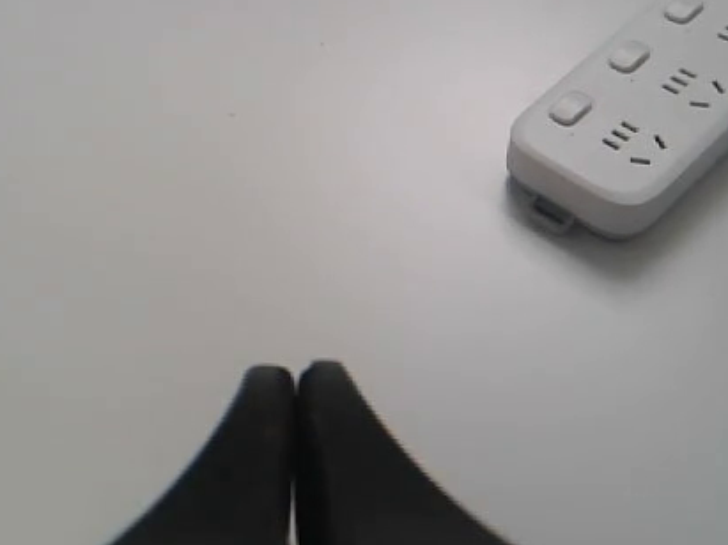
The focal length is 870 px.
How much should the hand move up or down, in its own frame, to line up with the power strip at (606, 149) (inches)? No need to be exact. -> It's 1 in down.
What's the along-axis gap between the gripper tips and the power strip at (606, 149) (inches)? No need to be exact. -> About 10 in along the axis.
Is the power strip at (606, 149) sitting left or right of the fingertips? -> My answer: right.
